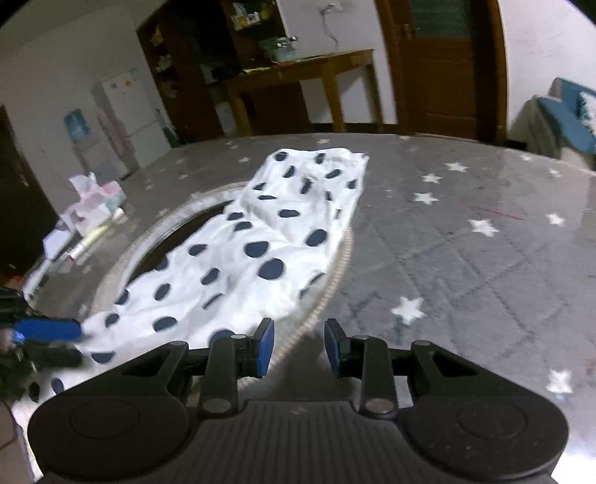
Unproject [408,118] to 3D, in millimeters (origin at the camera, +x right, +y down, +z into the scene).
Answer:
(843, -1085, 1803)

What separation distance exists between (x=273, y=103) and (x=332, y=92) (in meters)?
1.293

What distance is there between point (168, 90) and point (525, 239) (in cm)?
396.6

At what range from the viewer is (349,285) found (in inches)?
8.23

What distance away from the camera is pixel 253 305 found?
196mm

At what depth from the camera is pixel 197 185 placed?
0.449 m

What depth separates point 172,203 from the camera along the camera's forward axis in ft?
1.385

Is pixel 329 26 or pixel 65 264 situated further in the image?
pixel 329 26

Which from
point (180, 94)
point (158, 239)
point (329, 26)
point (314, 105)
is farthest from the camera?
point (180, 94)

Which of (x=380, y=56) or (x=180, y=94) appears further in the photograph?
(x=180, y=94)

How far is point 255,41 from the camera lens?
80.19 inches

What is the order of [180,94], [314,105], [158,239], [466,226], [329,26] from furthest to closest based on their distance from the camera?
[180,94]
[314,105]
[329,26]
[158,239]
[466,226]

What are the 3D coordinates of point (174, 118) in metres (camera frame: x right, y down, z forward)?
(-1.661, -1.915, 3.126)

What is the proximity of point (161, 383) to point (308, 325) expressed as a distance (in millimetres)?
139

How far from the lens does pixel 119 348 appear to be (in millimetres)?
195

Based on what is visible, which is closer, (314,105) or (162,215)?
(162,215)

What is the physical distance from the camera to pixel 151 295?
0.817 feet

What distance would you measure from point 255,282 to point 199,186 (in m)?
0.301

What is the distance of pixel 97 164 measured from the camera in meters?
2.615

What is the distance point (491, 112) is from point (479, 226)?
2023mm

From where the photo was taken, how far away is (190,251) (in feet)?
0.922

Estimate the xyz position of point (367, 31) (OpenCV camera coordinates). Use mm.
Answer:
(498, -1646, 1440)

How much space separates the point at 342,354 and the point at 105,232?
1.671ft
